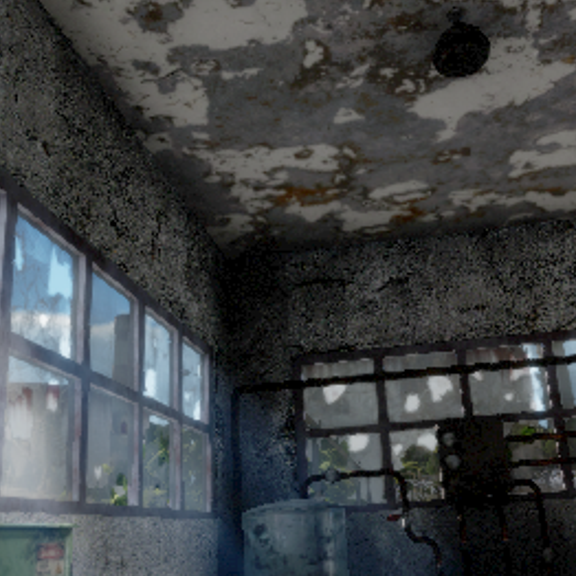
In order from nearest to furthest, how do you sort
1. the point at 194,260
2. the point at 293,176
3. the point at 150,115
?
1. the point at 150,115
2. the point at 293,176
3. the point at 194,260

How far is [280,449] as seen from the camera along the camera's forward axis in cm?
1083

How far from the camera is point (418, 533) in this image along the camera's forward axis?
33.0 ft

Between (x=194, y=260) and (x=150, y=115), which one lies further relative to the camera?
(x=194, y=260)

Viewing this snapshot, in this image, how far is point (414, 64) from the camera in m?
7.38

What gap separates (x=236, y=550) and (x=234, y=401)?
84.8 inches

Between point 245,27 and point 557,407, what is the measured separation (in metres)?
7.08

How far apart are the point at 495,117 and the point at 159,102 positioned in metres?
3.88

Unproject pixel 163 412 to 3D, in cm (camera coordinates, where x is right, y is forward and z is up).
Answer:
(-144, 822, -148)

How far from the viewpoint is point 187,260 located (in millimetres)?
9774

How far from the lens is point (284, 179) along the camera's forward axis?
9.53m

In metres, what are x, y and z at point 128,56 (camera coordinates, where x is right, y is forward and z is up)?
(-1.54, 7.08, 2.23)

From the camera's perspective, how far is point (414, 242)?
11547mm

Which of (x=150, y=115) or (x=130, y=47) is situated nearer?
(x=130, y=47)

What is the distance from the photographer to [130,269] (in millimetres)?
7658

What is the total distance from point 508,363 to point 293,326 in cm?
345

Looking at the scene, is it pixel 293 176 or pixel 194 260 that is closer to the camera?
pixel 293 176

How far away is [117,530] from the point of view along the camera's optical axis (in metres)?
6.51

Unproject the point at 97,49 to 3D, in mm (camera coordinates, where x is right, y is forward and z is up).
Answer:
(-1805, 6970, 2256)

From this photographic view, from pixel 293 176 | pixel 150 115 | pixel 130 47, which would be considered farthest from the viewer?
pixel 293 176

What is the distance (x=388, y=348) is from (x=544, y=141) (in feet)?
12.8

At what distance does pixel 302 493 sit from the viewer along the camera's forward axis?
400 inches

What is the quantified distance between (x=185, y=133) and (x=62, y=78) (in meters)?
1.98
